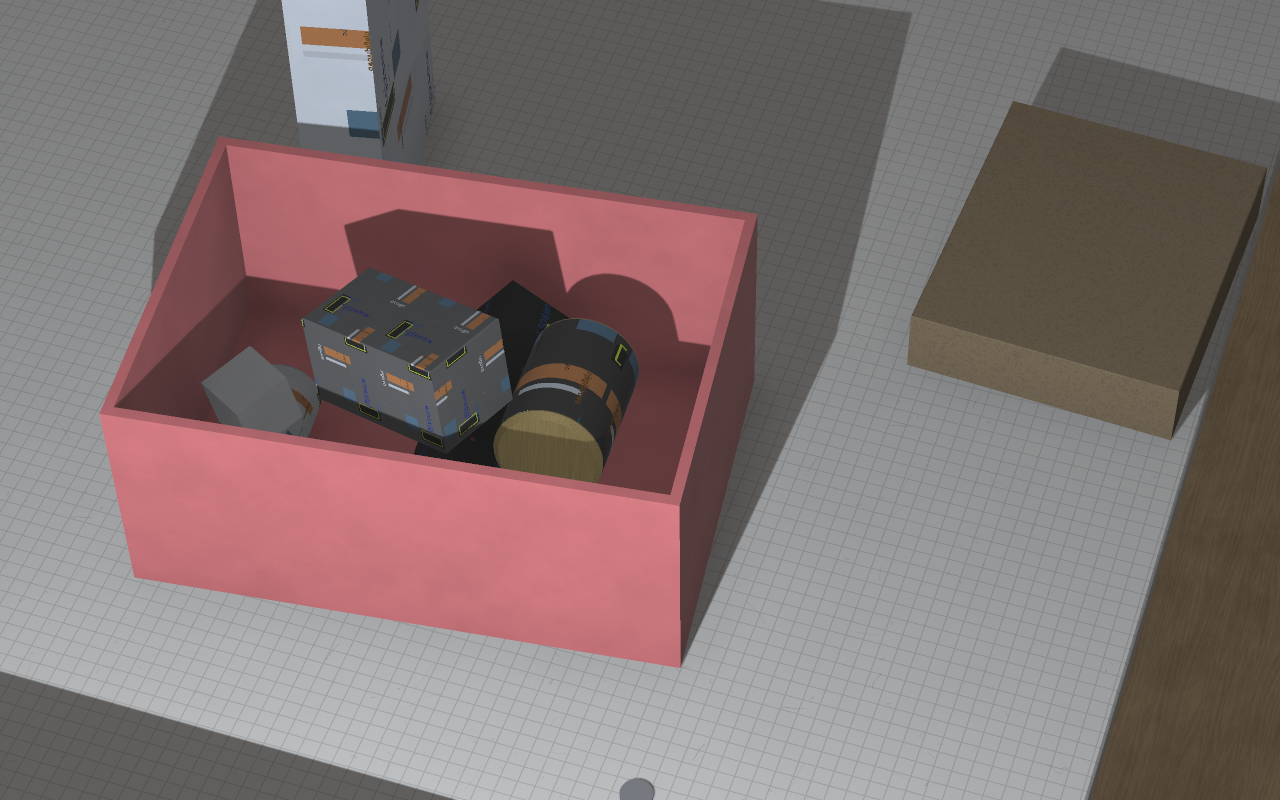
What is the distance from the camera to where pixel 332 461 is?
6.662ft

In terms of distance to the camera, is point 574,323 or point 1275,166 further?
point 1275,166

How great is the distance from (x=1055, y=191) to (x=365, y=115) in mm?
508

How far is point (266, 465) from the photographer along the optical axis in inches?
80.65

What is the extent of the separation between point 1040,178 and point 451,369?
1.752 feet

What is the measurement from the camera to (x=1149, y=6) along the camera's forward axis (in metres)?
2.54

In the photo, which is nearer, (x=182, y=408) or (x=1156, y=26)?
(x=182, y=408)

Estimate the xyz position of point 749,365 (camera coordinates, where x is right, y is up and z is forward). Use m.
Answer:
(0.077, 0.024, 2.241)

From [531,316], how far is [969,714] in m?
0.41

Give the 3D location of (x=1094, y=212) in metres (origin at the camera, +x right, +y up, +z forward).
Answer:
(0.330, 0.136, 2.318)

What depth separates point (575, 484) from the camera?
2002 millimetres

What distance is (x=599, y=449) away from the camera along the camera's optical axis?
207.2 cm

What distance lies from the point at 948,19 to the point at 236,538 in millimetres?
770

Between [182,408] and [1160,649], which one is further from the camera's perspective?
[1160,649]

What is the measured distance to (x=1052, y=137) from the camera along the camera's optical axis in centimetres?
236.9

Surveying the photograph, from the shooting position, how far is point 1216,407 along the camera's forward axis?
351.1 cm

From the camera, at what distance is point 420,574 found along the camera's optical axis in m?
2.10
